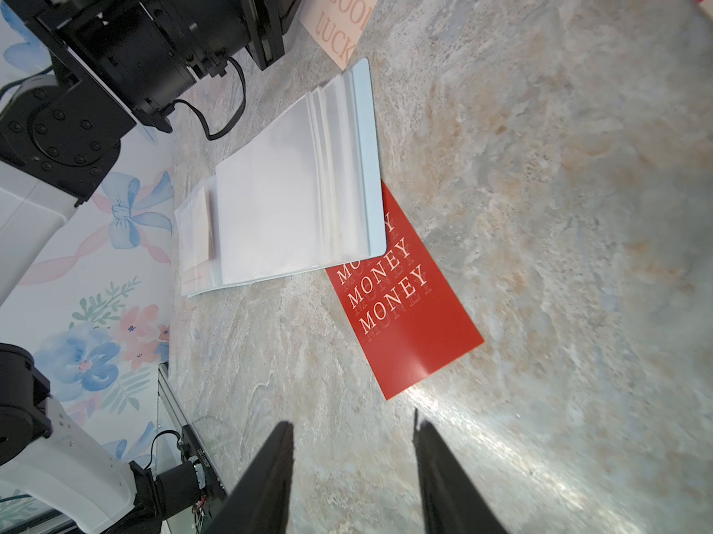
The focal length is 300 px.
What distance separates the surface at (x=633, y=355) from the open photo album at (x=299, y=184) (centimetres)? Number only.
26.8
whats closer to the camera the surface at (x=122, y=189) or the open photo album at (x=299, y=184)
open photo album at (x=299, y=184)
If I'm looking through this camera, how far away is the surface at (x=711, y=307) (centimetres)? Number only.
11.5
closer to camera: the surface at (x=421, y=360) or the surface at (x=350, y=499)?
surface at (x=421, y=360)
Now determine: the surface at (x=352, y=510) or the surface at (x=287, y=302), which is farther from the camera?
surface at (x=287, y=302)
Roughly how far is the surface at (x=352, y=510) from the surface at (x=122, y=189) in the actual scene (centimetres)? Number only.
67.1
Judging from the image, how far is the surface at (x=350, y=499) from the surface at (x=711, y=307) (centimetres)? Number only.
27.0
